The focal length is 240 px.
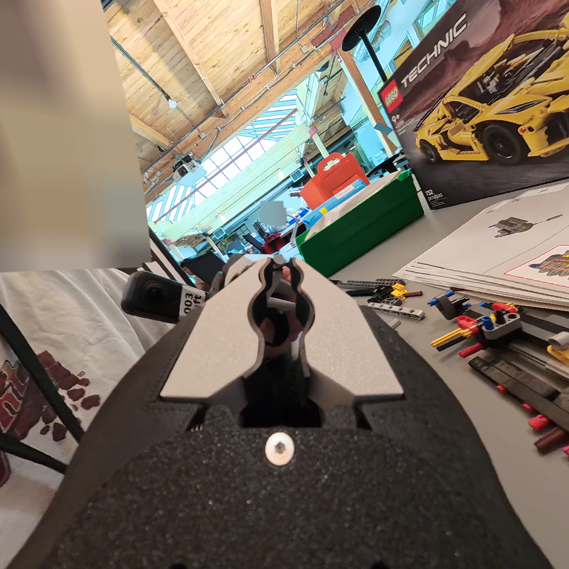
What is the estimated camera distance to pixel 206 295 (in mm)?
291

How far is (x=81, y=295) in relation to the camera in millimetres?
286

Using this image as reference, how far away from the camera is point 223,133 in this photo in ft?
15.630

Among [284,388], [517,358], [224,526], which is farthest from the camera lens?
[284,388]

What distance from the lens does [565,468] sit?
0.109 meters

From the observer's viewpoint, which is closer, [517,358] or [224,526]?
[224,526]

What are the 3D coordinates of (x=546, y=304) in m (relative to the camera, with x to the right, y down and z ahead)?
(0.193, 0.015, 0.176)

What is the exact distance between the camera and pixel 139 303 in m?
0.232

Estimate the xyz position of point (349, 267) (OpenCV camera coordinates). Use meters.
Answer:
(0.144, -0.038, 0.529)

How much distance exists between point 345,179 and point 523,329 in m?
1.397

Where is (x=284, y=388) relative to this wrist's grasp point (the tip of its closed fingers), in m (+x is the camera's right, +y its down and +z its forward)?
(0.001, 0.129, 0.108)

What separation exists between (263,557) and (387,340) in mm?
62

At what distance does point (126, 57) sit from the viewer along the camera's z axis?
9.085ft

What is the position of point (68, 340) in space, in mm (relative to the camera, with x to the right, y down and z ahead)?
(-227, 58, 251)

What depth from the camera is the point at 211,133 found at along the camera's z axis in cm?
466.8

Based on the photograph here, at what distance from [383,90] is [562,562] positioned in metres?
0.602

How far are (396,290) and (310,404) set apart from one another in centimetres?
18.9

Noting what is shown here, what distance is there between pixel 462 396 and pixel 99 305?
1.275ft

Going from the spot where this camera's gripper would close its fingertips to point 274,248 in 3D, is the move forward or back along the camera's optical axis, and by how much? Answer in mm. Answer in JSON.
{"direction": "forward", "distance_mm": 3231}

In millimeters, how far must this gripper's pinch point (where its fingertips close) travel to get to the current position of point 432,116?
441

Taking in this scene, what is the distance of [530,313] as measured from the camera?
7.13 inches

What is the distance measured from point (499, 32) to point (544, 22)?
43 mm

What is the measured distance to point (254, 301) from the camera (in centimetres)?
9.7

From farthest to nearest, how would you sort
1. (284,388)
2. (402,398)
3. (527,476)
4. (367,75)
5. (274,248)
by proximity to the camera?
(367,75)
(274,248)
(284,388)
(527,476)
(402,398)

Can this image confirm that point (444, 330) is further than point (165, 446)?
Yes

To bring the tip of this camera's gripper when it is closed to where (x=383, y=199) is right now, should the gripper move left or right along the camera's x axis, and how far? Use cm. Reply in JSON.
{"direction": "right", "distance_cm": 21.1}

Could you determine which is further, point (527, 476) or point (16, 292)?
point (16, 292)
